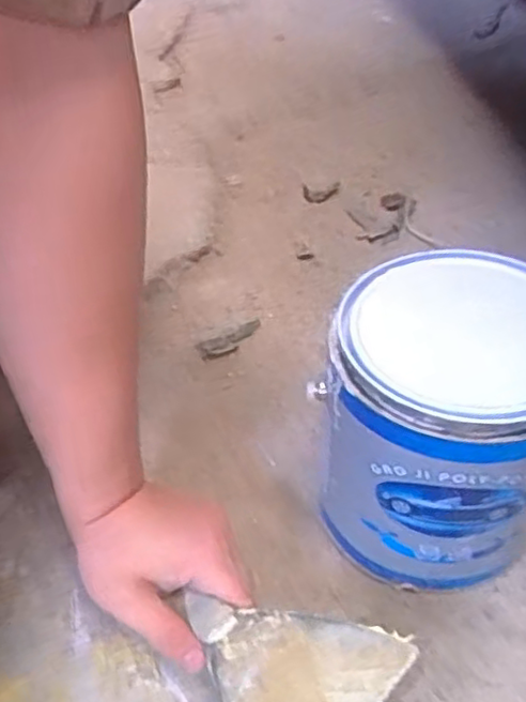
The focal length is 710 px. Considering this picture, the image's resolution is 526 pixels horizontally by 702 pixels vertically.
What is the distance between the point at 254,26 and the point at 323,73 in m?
0.182

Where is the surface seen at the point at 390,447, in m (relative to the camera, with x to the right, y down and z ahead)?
(0.070, 0.054, 0.387)

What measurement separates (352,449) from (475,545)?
100 mm

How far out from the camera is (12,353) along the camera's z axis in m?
0.366

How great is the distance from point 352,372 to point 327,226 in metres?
0.418

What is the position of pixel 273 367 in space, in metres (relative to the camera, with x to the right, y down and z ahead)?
(0.009, 0.017, 0.622)

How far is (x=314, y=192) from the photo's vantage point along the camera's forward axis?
840mm

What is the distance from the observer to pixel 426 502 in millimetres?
399

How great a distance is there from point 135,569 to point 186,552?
0.031 meters

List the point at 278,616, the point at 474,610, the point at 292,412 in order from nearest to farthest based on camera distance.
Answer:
the point at 278,616 → the point at 474,610 → the point at 292,412

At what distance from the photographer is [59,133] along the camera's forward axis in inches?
12.97

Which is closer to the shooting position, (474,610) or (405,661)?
(405,661)

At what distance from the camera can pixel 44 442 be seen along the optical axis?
0.397m

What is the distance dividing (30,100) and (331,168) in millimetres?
596

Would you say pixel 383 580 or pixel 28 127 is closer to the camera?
pixel 28 127

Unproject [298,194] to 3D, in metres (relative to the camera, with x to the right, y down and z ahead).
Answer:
(0.040, -0.167, 0.833)

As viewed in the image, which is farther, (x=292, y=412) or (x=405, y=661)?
(x=292, y=412)

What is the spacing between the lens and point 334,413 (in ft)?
1.396

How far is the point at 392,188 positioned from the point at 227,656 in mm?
612

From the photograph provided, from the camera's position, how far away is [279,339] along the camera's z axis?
655 mm

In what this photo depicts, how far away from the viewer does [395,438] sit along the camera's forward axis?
1.252 ft

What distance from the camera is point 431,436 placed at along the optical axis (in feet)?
1.221

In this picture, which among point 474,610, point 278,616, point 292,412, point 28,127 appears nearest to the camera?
point 28,127
